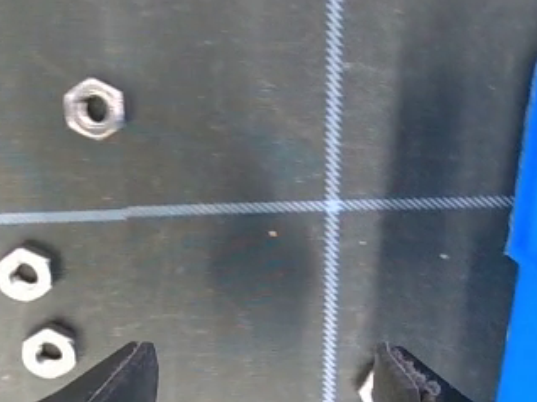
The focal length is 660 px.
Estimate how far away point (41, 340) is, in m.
0.179
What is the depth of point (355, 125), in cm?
17.0
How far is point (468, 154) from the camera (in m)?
0.174
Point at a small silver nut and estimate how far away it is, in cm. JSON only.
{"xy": [93, 105], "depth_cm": 16.3}
